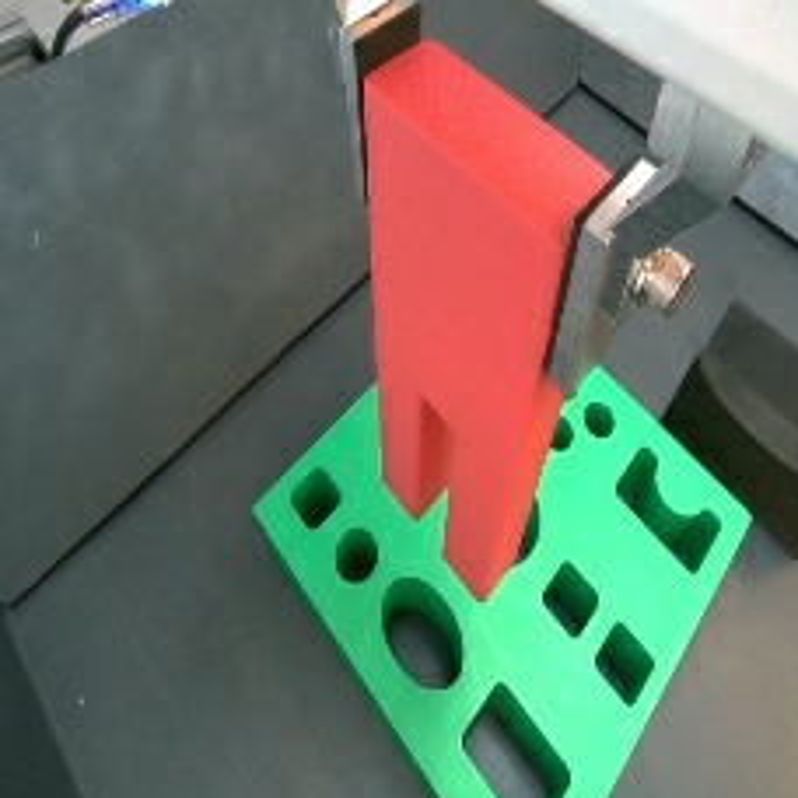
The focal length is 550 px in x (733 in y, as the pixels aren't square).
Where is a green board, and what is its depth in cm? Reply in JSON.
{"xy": [628, 547], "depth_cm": 34.3}
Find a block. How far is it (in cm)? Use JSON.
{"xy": [477, 201], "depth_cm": 12.5}
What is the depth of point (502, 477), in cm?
17.1
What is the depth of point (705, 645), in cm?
36.5
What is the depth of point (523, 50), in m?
0.564
